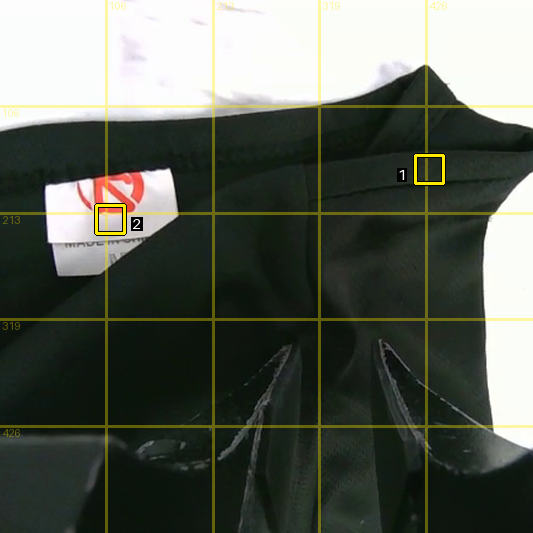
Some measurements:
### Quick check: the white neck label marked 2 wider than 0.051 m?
No.

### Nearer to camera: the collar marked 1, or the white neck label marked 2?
The white neck label.

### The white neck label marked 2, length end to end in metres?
0.033 m.

